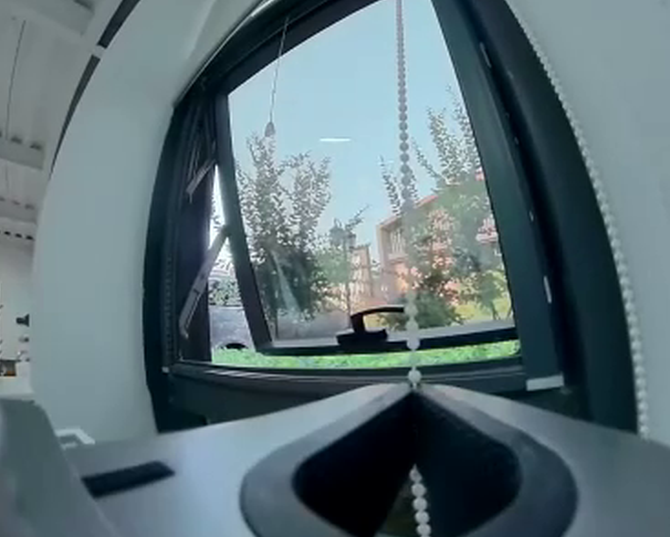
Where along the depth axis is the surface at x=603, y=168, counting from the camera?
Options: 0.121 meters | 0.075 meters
0.121 meters
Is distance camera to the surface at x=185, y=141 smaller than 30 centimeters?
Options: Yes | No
No
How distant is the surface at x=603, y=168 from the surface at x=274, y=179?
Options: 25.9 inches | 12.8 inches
25.9 inches
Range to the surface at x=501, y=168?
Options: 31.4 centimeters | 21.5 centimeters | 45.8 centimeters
21.5 centimeters
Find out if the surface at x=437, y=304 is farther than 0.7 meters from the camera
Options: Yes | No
No
